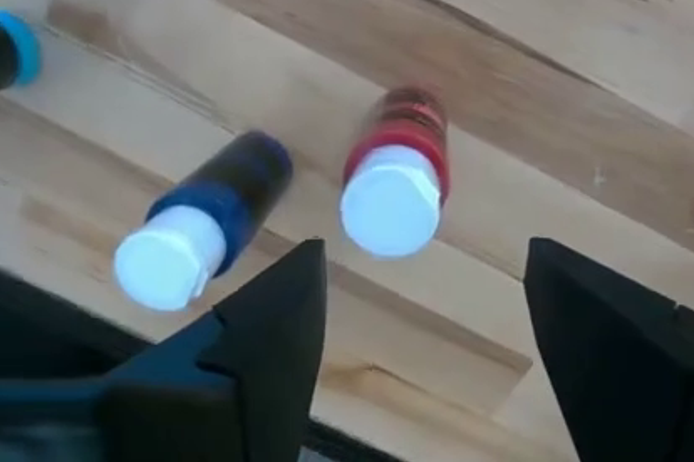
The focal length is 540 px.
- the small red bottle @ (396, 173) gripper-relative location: Left: 0.6 centimeters, up: 0.3 centimeters and forward: 3.9 centimeters
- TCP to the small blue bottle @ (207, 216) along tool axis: 6.3 centimeters
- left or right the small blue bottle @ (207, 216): Left
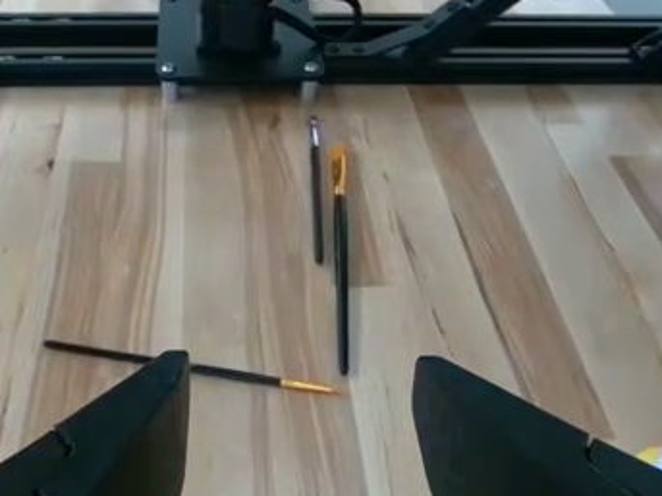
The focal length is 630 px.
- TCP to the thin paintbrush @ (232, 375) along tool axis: 19.7 centimeters
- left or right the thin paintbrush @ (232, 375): Left
